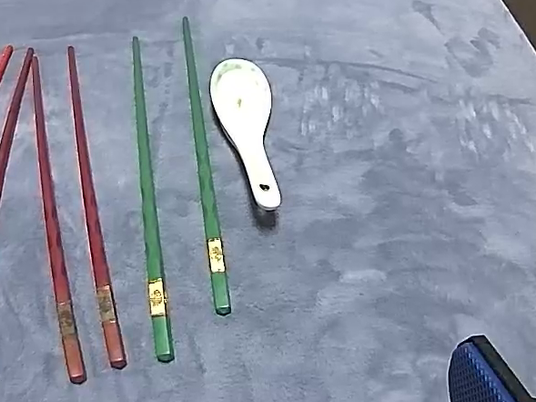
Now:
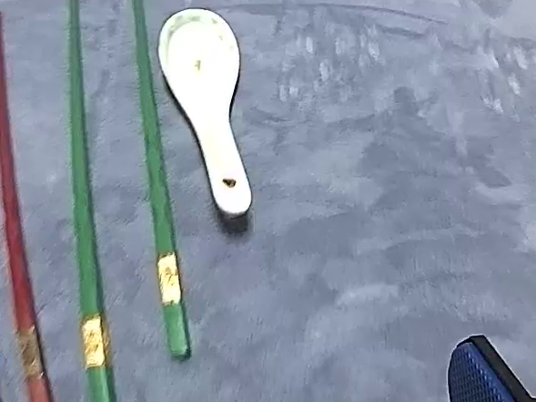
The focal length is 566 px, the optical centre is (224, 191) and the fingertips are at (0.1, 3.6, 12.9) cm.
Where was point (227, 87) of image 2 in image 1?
[262, 120]
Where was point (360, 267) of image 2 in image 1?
[358, 257]
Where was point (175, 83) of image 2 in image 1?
[222, 115]
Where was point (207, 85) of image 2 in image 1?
[246, 118]
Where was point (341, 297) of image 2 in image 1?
[343, 277]
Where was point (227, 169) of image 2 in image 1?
[263, 178]
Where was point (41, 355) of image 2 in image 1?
[114, 308]
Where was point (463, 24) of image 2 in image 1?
[449, 82]
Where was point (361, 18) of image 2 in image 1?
[366, 74]
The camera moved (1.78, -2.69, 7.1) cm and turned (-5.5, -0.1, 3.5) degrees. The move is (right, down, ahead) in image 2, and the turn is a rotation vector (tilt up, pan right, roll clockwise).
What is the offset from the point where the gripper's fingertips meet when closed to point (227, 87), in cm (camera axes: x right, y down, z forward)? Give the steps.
Same point in image 1: (262, 120)
Lens distortion: small
Corrected for the turn = (262, 120) rotated by (5.5, 0.1, -3.5) degrees = (257, 62)
Shift in x = 257 - 227 = 30 px
Pixels from centre = 257 - 224 = 33 px
Depth = (focal length * move right - pixels from centre * move ahead) / shift = (566 * 1.78 - 33 * 7.1) / 30 = (1007.48 - 234.3) / 30 = 773.18 / 30 = 25.8 cm
Right of the camera = (x - centre x) * depth / focal length = (227 - 224) * 25.8 / 566 = 0.1 cm
Down from the camera = (y - centre y) * depth / focal length = (87 - 191) * 25.8 / 566 = -4.7 cm
Offset = (right, down, depth) - fingertips = (0.1, -4.7, 25.8) - (0.1, 3.6, 12.9) = (0.0, -8.3, 12.9) cm
Between the fingers? no
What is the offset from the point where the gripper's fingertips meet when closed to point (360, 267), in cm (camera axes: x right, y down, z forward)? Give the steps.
Same point in image 1: (358, 257)
Lens distortion: small
Corrected for the turn = (358, 257) rotated by (5.5, 0.1, -3.5) degrees = (360, 194)
Shift in y = 194 - 267 = -73 px
Pixels from centre = 194 - 191 = 3 px
Depth = (focal length * move down - pixels from centre * move ahead) / shift = (566 * (-2.69) - 3 * 7.1) / (-73) = (-1522.54 - 21.3) / (-73) = -1543.84 / (-73) = 21.1 cm
Right of the camera = (x - centre x) * depth / focal length = (360 - 224) * 21.1 / 566 = 5.1 cm
Down from the camera = (y - centre y) * depth / focal length = (267 - 191) * 21.1 / 566 = 2.8 cm
Offset = (right, down, depth) - fingertips = (5.1, 2.8, 21.1) - (0.1, 3.6, 12.9) = (5.0, -0.8, 8.2) cm
Between the fingers? no
